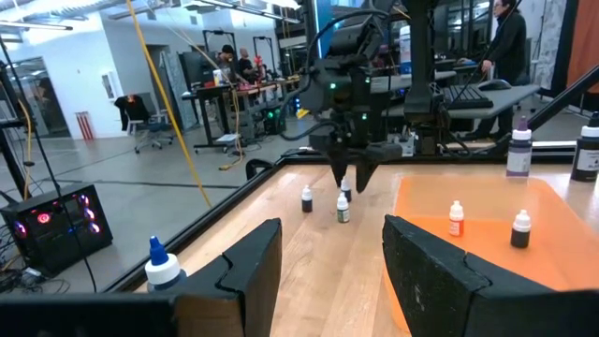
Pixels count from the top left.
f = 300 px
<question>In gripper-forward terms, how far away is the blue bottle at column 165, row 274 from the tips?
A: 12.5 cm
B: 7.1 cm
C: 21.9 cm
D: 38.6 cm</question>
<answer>A: 12.5 cm</answer>
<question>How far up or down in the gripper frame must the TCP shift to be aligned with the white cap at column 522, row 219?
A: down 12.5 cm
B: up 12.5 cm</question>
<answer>A: down 12.5 cm</answer>
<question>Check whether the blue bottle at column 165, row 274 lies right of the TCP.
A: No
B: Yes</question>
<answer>A: No</answer>
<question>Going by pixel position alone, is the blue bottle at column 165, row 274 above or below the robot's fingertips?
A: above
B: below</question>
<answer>B: below</answer>
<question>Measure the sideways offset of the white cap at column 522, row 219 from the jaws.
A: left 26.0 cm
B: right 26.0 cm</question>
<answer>B: right 26.0 cm</answer>
